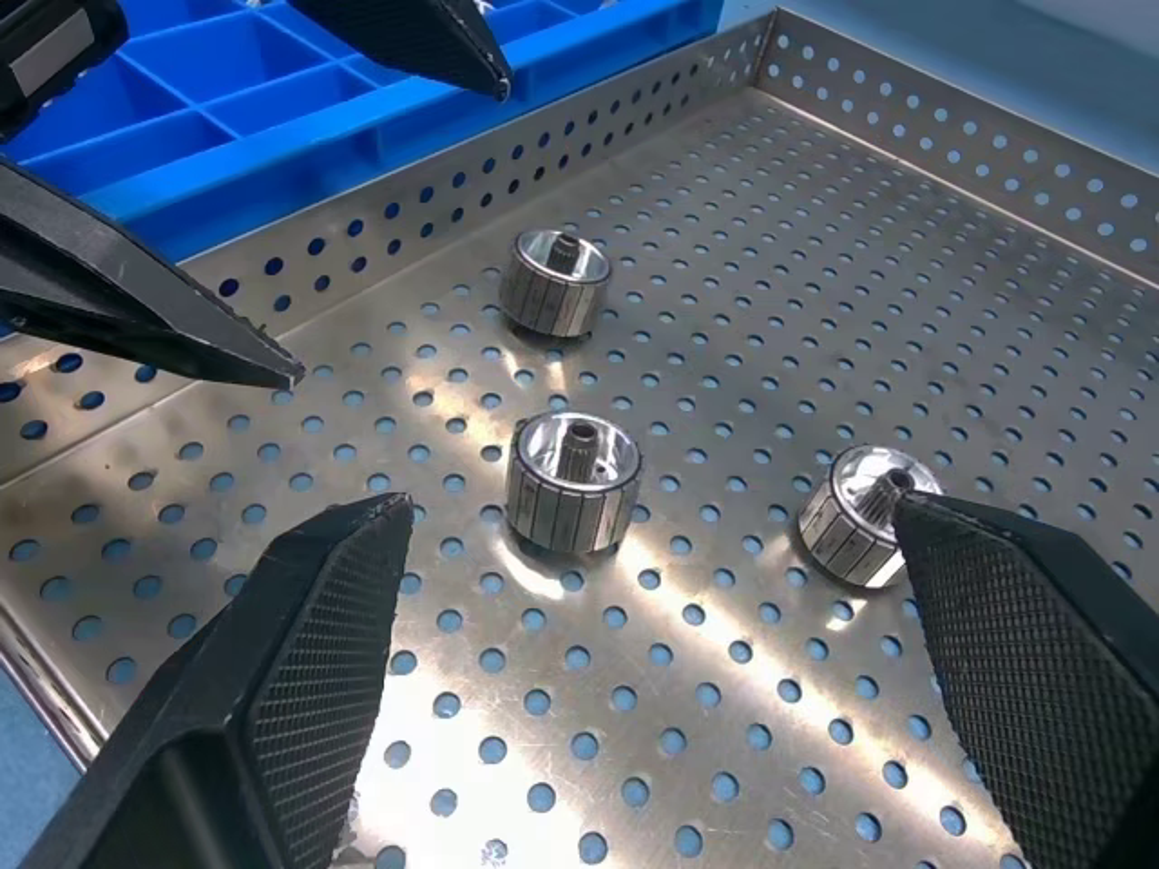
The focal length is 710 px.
Operator: What's the distance to the metal roller at column 573, row 471 from the camera position?
Robot: 19.7cm
Operator: Can I get the width of the metal roller at column 573, row 471?
Robot: 3.5cm
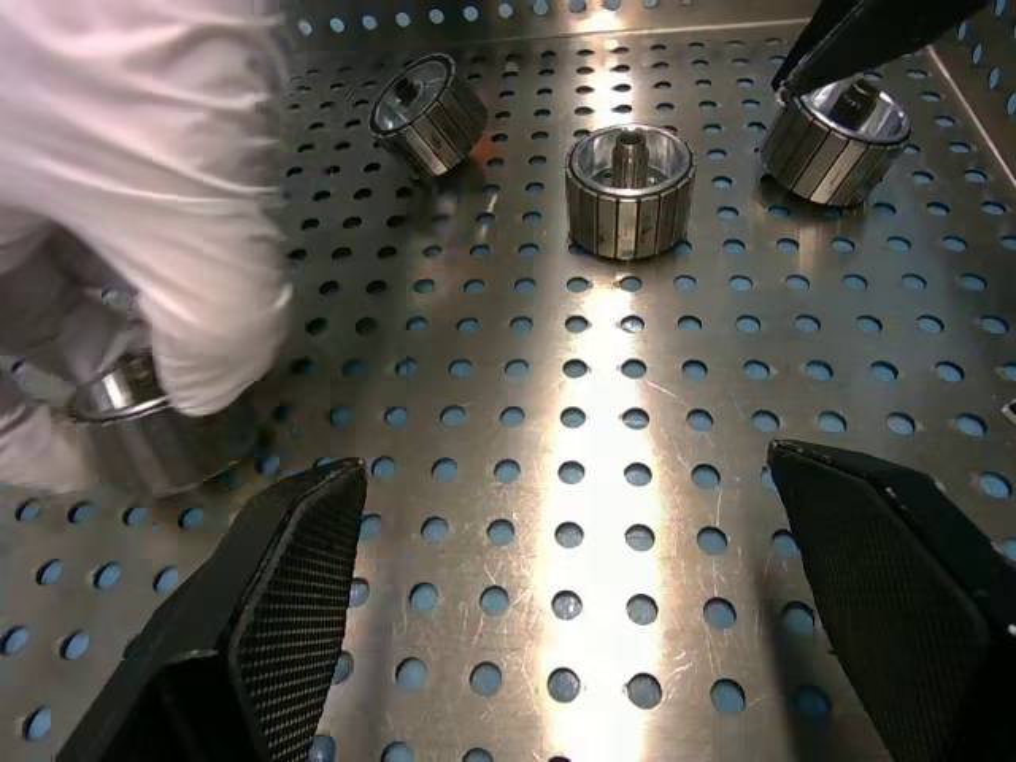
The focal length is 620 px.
Operator: What's the distance to the metal roller at column 629, row 175 from the camera position?
Robot: 18.6cm
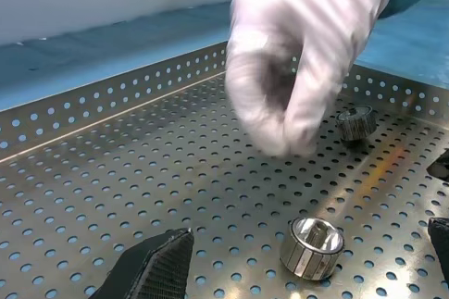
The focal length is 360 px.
Operator: What's the distance to the metal roller at column 311, row 248 from the camera position?
Robot: 21.3cm
